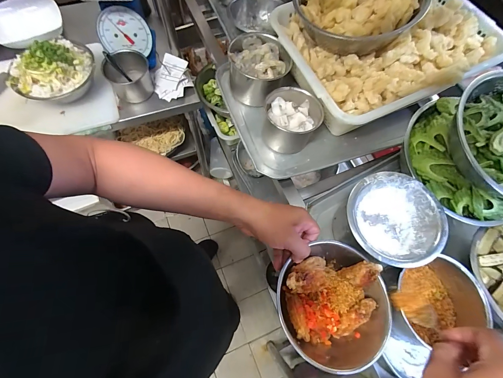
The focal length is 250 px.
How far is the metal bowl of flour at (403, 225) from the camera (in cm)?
42.1
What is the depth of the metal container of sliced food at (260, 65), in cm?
59.5
